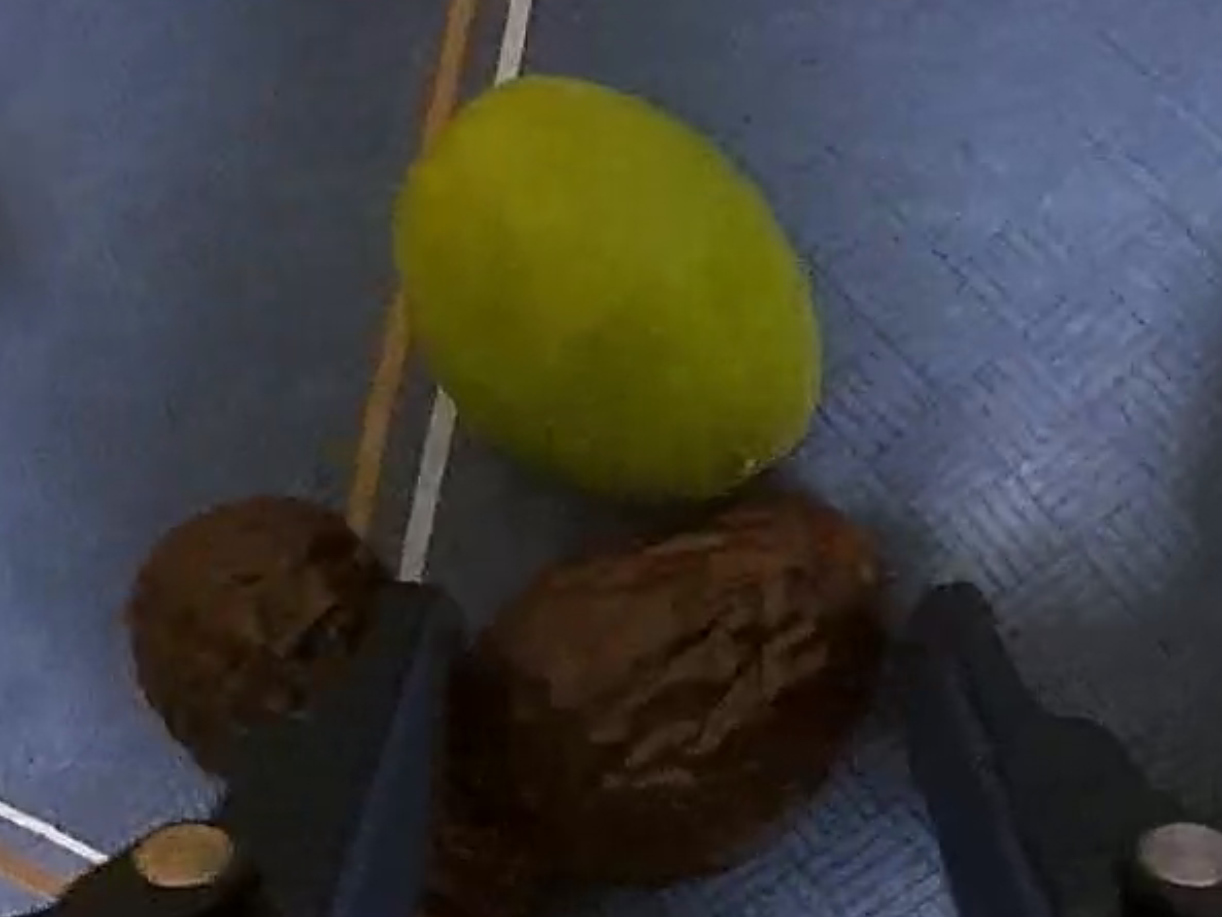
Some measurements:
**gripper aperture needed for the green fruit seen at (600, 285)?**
3.7 cm

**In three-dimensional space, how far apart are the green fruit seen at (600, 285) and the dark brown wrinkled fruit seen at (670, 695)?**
3.8 cm

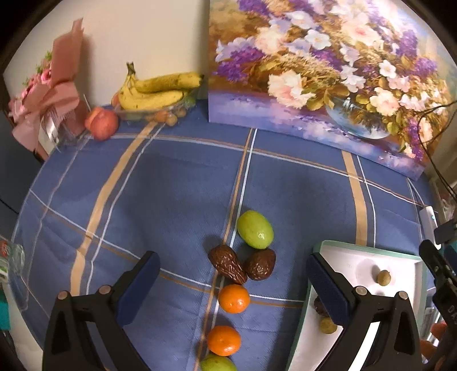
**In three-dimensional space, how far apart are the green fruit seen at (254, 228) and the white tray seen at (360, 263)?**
18.0 cm

